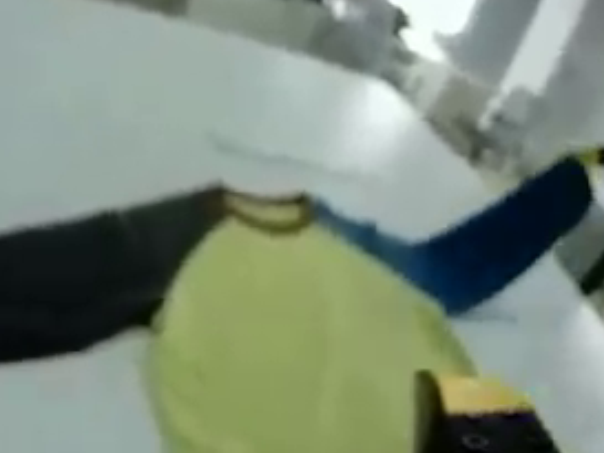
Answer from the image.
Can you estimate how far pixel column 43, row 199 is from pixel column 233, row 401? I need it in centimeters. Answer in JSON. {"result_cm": 24.3}
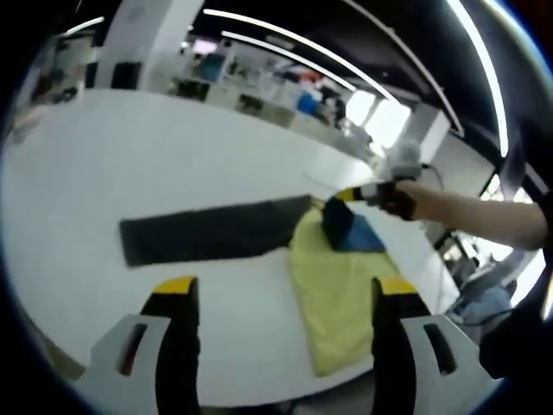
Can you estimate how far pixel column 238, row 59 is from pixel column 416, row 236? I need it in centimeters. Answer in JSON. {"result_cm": 812.3}
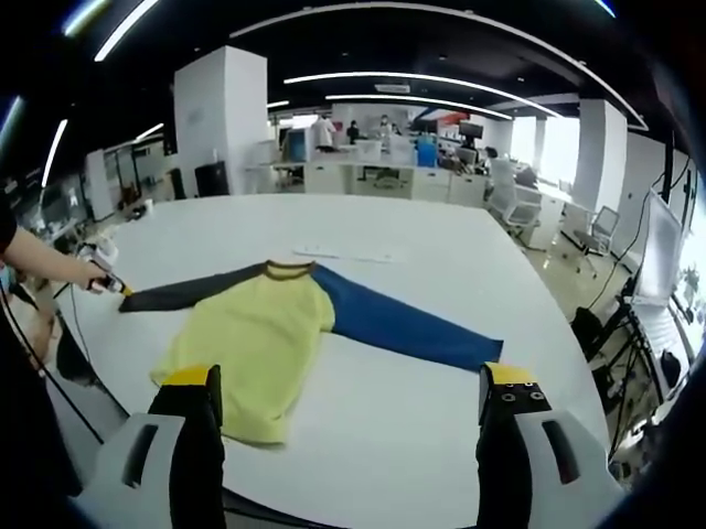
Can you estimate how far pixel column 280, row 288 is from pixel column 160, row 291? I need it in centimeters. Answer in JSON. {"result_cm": 36.3}
